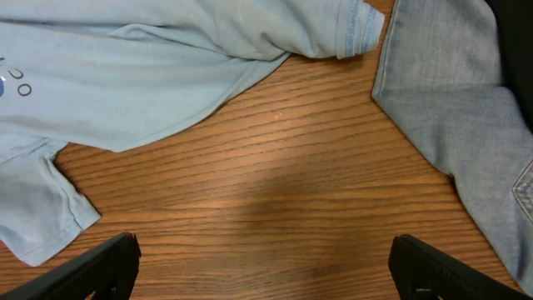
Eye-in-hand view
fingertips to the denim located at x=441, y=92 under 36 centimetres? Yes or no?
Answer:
yes
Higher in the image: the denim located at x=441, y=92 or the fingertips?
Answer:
the denim located at x=441, y=92
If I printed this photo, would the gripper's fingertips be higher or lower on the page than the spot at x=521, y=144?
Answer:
lower
